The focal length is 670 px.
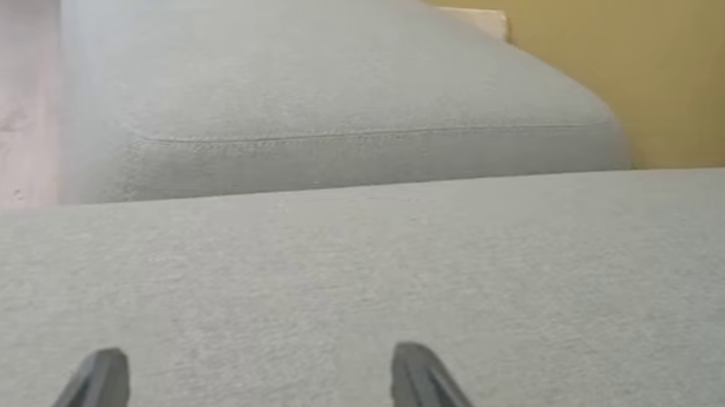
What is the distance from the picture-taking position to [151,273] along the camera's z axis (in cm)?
29.3

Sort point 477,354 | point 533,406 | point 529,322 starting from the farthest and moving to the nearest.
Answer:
point 529,322, point 477,354, point 533,406

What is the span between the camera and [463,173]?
0.662m

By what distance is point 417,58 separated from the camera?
2.459 feet

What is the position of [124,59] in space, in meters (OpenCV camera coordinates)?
(-0.249, -0.152, 0.700)

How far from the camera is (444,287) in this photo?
0.305 meters

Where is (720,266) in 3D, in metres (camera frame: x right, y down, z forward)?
(0.174, 0.032, 0.355)

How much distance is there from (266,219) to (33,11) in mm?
2383

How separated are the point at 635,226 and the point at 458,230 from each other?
10.2 cm

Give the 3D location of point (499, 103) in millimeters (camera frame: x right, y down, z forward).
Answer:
(129, -95, 701)

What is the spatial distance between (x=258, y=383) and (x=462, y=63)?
59.5cm

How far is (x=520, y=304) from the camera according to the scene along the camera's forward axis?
297mm

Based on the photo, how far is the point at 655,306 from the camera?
0.310m

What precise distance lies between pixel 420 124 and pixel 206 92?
198 millimetres

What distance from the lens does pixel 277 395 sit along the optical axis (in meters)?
0.227

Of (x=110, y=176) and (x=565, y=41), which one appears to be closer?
(x=110, y=176)

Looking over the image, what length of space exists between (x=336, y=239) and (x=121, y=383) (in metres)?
0.253

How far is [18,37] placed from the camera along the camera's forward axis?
203.3 cm

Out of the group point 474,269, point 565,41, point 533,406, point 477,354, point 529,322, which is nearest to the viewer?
point 533,406

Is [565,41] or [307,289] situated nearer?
[307,289]

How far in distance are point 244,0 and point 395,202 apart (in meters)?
0.576

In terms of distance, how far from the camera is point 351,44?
2.478 feet

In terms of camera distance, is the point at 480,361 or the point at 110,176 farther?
the point at 110,176
